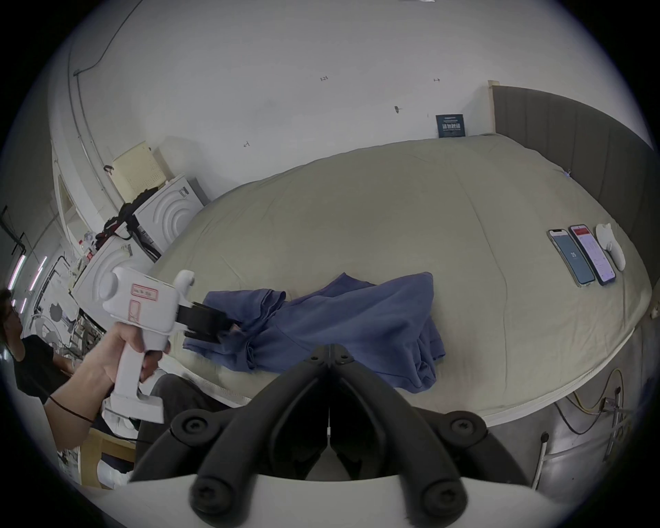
Q: For this image, is the spot at (x=236, y=152) less than 2000 mm away from the camera?
Options: No | Yes
A: Yes
Q: depth check: the spot at (x=455, y=290) vs the spot at (x=383, y=236), which is farther
Options: the spot at (x=455, y=290) | the spot at (x=383, y=236)
A: the spot at (x=383, y=236)
Q: Pick the nearer of the spot at (x=226, y=353) and the spot at (x=228, y=156).
Options: the spot at (x=226, y=353) | the spot at (x=228, y=156)
A: the spot at (x=226, y=353)
Q: Could you work out the distance between the spot at (x=383, y=236) and the spot at (x=168, y=294)?
Options: 806 mm | 171 mm | 1749 mm | 372 mm
A: 372 mm
Q: In terms of depth, which comes first from the camera: the spot at (x=168, y=294) or the spot at (x=267, y=359)?
Options: the spot at (x=267, y=359) | the spot at (x=168, y=294)
A: the spot at (x=168, y=294)
Q: If you stretched a string from the spot at (x=267, y=359) straight to the spot at (x=228, y=156), how long would it be?
Options: 2889 mm | 5728 mm | 1457 mm | 735 mm
A: 1457 mm
